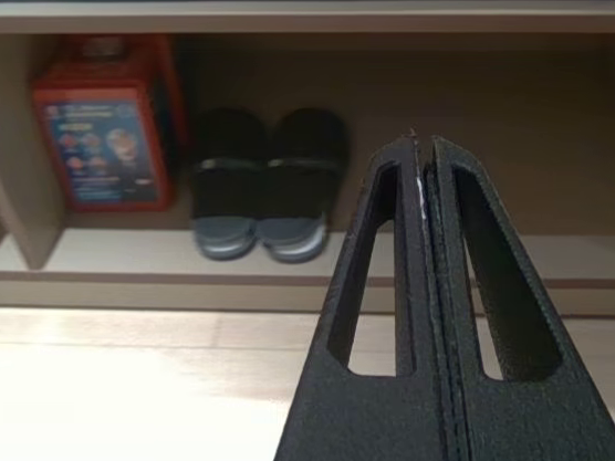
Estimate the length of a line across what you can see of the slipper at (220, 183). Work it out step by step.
Actual span ≈ 9.6 cm
Edge pixels: (191, 183), (264, 185)
Span in the image = √((264 - 191)² + (185 - 183)²) = 73 px
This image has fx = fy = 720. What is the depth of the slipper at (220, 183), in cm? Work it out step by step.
Depth = focal length × actual span / span in the image = 720 × 9.6 / 73 = 94.7 cm
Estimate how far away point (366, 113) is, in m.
1.089
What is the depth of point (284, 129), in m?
1.025
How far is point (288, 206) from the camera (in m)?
0.915
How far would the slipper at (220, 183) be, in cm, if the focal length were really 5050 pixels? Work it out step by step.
Depth = focal length × actual span / span in the image = 5050 × 9.6 / 73 = 664.1 cm
